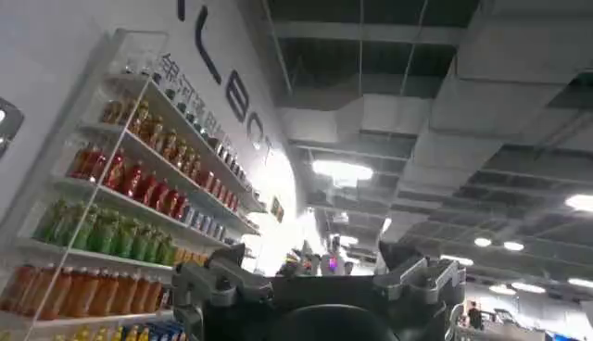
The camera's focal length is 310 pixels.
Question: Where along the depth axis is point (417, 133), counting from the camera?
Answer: 570.1 cm from the camera.

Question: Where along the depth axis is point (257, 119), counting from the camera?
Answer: 443.6 cm from the camera.

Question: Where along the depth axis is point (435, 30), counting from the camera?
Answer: 363.3 cm from the camera.

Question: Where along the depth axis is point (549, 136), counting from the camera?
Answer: 496.1 cm from the camera.

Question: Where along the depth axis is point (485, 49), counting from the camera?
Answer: 306.9 cm from the camera.

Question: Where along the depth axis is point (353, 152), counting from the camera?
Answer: 631.9 cm from the camera.

